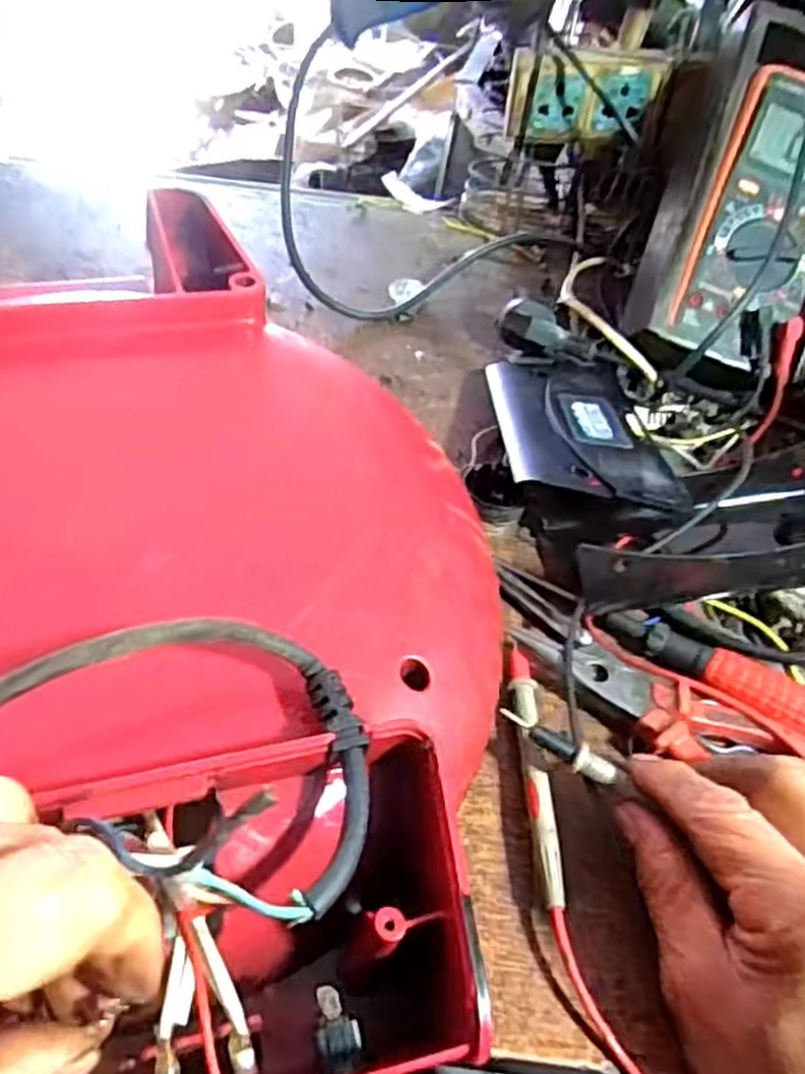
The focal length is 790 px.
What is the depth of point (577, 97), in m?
0.515
